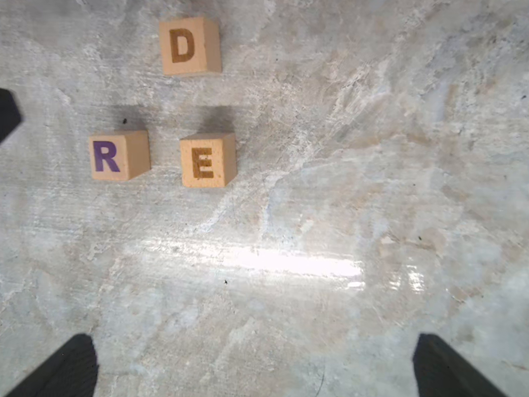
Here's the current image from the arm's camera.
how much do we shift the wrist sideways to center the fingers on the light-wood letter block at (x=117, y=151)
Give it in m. 0.098 m to the left
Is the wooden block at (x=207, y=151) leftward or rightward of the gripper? Left
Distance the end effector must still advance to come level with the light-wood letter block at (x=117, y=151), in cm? Roughly 14.1 cm
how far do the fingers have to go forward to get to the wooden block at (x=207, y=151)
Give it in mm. Roughly 130 mm
